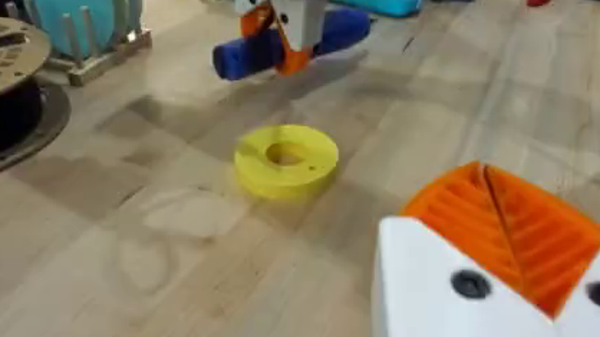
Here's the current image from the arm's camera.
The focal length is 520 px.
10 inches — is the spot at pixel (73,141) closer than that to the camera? no
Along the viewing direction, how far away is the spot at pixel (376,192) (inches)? 17.2 inches
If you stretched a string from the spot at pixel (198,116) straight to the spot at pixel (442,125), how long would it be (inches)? 9.6 inches
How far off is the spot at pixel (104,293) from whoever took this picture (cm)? 36.0 centimetres
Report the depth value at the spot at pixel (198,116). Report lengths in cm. 53.0 centimetres
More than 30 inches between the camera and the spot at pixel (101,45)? no
